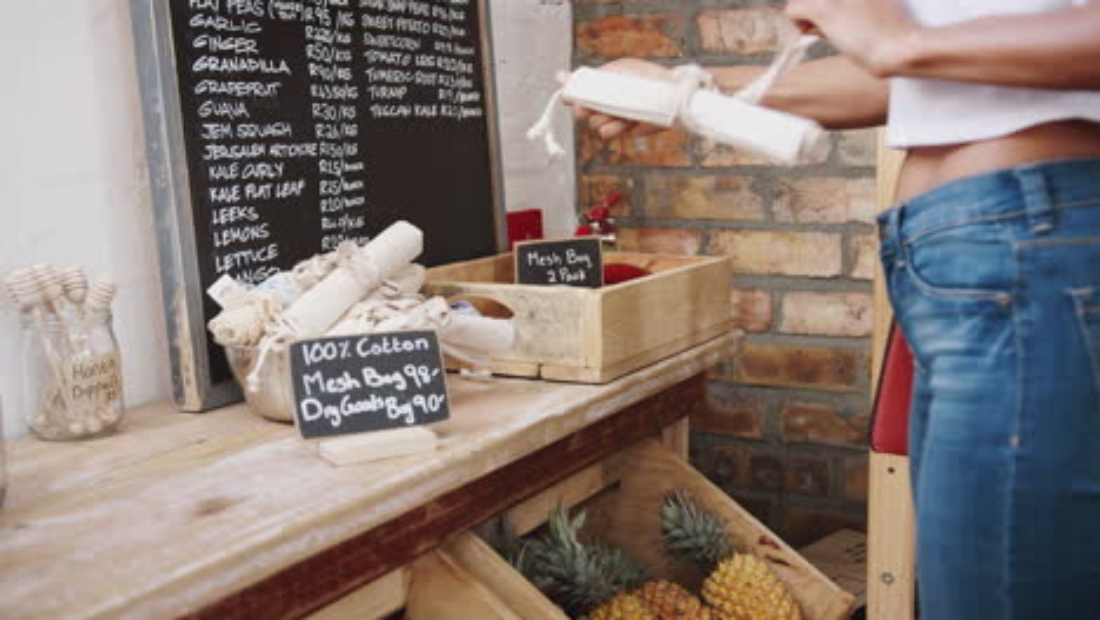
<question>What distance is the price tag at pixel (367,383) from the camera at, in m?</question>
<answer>Roughly 1.585 m.</answer>
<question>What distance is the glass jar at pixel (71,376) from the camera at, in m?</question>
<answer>Roughly 1.671 m.</answer>
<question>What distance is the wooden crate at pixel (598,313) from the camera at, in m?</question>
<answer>Roughly 1.806 m.</answer>
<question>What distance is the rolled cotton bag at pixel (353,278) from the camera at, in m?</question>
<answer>Roughly 1.730 m.</answer>
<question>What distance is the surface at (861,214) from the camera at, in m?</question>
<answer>Roughly 2.384 m.</answer>
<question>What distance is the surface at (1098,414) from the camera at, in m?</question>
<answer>Roughly 1.359 m.</answer>
